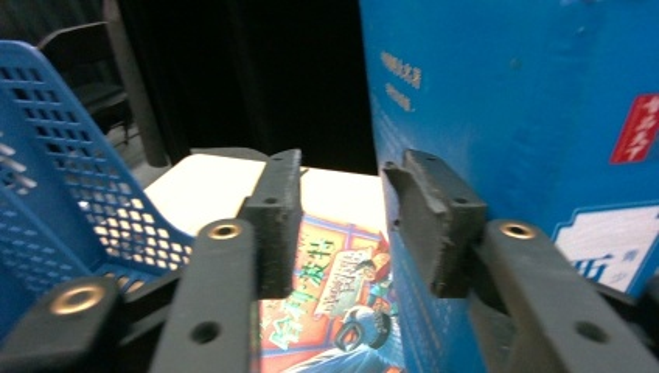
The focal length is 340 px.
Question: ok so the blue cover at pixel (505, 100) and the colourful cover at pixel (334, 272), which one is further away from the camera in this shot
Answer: The colourful cover

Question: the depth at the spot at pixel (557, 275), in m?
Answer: Around 0.060 meters

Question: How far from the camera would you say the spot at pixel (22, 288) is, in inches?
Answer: Around 13.3 inches

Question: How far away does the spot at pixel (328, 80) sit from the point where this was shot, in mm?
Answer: Around 1272 millimeters

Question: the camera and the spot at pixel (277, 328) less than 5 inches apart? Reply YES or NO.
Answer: NO

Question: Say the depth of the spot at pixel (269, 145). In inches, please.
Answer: Around 60.3 inches

